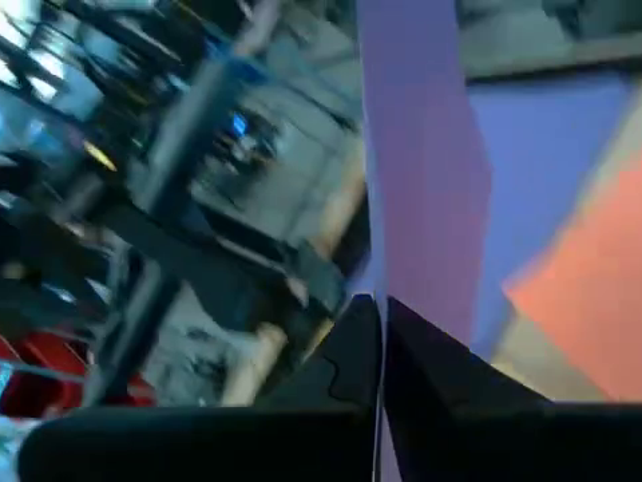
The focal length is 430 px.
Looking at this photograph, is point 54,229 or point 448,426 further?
point 54,229

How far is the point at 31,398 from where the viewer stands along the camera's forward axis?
190.1 centimetres

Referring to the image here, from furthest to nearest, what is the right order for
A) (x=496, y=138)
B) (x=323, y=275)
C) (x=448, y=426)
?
(x=323, y=275) → (x=496, y=138) → (x=448, y=426)

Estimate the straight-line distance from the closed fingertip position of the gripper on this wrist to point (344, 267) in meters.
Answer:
0.49

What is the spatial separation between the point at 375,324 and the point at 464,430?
1.36 inches

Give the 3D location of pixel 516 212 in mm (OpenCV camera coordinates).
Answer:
(190, -28, 412)

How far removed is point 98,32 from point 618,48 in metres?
2.86

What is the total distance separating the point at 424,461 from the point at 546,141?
42.8cm

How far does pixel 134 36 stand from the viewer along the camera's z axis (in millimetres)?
2580

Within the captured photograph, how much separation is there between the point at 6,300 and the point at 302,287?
1.231ft

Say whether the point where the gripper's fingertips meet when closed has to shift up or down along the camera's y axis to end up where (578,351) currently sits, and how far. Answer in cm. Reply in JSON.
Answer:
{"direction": "down", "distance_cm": 6.3}

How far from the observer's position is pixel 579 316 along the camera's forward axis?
322mm

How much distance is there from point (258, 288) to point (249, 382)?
0.704 feet

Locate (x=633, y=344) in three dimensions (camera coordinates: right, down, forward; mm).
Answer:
(212, 70, 283)

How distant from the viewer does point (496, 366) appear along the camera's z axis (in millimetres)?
362

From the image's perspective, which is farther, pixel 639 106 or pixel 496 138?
pixel 496 138

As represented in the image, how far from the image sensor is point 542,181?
0.40 meters

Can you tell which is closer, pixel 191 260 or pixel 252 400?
pixel 191 260

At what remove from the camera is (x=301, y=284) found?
2.016 feet

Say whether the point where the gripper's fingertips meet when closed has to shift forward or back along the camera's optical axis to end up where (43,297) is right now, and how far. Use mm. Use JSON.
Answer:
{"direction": "forward", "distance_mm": 169}

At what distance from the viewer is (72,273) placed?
291mm

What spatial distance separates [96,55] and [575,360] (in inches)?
116.79

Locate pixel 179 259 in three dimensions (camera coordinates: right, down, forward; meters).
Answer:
(-0.173, 0.022, 0.543)

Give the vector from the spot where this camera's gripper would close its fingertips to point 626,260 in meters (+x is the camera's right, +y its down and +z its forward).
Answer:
(0.211, -0.005, 0.202)

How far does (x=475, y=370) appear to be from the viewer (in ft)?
0.22

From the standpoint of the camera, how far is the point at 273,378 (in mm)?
615

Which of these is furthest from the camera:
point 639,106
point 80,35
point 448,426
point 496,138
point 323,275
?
point 80,35
